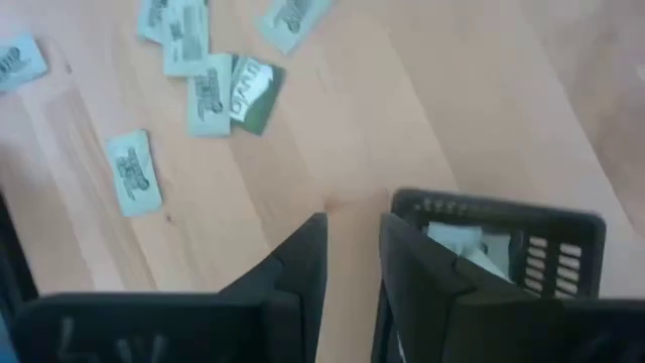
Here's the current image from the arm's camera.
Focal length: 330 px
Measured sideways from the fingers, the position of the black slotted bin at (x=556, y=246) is 0.13 metres to the right.
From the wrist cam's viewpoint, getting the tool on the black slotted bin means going down.
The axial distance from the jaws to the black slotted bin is 0.08 metres.
